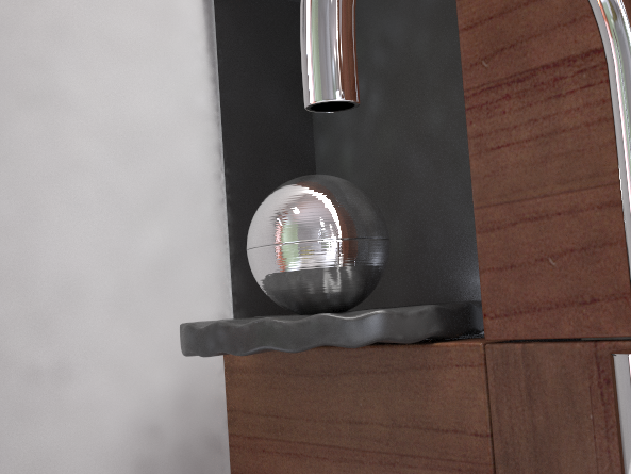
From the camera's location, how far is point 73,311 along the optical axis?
2.45 ft

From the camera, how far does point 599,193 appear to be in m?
0.49

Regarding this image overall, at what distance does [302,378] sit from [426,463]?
14 centimetres

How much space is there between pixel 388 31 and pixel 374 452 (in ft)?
1.19

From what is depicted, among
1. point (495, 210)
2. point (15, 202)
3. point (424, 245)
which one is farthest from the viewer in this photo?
point (424, 245)

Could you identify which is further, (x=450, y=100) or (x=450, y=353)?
(x=450, y=100)

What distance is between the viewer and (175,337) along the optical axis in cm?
80

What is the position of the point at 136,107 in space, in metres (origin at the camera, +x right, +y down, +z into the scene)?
(-0.15, -0.11, 0.80)

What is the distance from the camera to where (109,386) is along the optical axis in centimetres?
76

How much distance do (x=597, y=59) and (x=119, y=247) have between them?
0.43m

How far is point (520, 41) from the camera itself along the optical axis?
54 cm

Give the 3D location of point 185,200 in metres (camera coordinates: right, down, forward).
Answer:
(-0.11, -0.03, 0.81)

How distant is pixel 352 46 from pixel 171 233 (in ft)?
1.67

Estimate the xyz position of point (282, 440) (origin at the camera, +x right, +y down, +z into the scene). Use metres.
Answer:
(-0.03, 0.16, 0.75)

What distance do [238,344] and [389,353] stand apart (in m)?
0.11

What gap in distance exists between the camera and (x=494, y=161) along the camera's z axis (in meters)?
0.56

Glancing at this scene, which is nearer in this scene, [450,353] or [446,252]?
[450,353]

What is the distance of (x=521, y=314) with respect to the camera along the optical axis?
54 centimetres

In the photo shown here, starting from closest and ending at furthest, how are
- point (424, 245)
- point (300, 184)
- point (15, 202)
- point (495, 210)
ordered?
point (495, 210) → point (300, 184) → point (15, 202) → point (424, 245)

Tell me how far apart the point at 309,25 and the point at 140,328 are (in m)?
0.51

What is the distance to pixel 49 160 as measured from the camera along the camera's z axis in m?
0.75

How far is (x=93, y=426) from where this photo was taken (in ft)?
2.45

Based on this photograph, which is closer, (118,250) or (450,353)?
(450,353)
